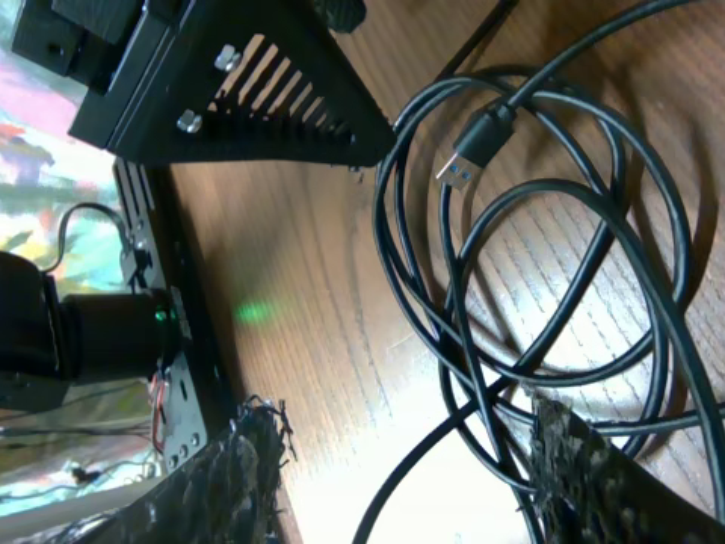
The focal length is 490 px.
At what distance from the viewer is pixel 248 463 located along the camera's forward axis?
0.082 meters

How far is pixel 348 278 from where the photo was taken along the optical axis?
26.8 centimetres

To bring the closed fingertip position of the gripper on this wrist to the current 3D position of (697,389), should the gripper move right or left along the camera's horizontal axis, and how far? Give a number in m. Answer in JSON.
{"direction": "right", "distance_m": 0.084}

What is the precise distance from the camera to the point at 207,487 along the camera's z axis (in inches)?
2.79

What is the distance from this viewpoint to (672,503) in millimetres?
59

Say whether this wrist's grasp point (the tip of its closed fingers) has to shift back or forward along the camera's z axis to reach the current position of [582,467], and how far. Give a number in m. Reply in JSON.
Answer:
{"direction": "back", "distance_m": 0.024}

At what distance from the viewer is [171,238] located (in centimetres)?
40.2

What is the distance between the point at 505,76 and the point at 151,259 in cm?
30.1

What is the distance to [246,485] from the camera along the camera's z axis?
0.081 m

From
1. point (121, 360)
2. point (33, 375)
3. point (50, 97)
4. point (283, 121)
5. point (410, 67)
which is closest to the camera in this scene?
point (283, 121)

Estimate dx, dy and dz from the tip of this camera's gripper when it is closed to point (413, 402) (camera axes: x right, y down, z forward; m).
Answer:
(0.018, 0.028, 0.138)

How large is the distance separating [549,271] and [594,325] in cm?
2.6

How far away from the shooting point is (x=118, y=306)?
346mm

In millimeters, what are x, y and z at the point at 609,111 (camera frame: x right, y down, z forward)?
(80, -52, 154)

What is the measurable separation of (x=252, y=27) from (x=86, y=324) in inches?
10.86

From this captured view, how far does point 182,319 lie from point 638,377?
0.986 ft

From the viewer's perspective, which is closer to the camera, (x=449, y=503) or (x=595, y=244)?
(x=595, y=244)

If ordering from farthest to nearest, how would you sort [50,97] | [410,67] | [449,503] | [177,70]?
[50,97] → [410,67] → [449,503] → [177,70]

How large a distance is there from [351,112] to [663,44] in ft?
0.357

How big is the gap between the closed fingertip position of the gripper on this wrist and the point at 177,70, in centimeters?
9.9

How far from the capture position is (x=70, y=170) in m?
0.942

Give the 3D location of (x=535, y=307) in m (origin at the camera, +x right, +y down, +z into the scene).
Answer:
(0.068, 0.014, 0.188)

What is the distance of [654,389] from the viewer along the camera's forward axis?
149 millimetres

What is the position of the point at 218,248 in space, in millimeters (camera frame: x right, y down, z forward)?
(-107, -18, 374)

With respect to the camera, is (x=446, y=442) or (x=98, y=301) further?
(x=98, y=301)

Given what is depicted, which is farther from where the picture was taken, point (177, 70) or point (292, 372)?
point (292, 372)

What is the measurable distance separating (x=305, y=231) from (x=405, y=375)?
110mm
